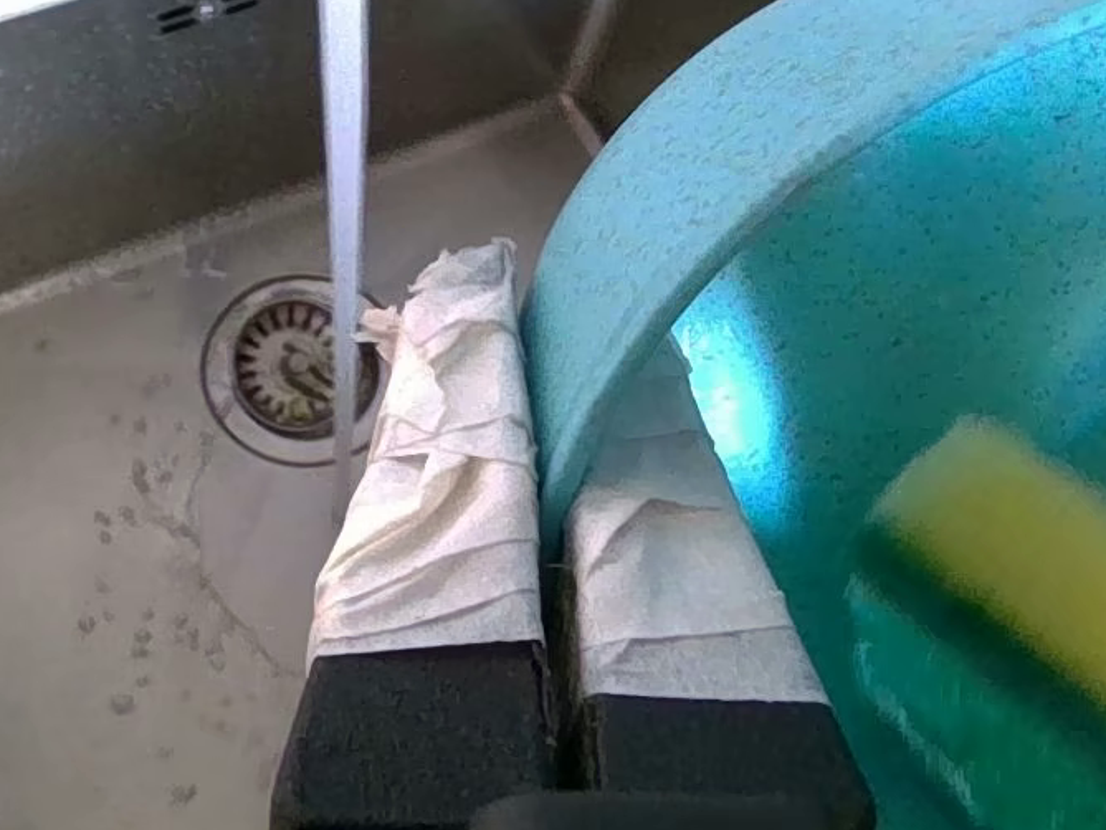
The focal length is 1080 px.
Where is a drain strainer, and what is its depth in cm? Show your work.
Pixel: (268, 339)
Endpoints: (267, 281), (267, 458)
Size in the image = 458 − 281 = 177 px
Real size ≈ 10.7 cm
Distance from the camera = focal length × real size ÷ size in the image = 1080 × 10.7 ÷ 177 = 65.3 cm
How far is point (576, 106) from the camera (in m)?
0.703
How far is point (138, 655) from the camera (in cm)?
54.4
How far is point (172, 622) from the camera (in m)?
0.553
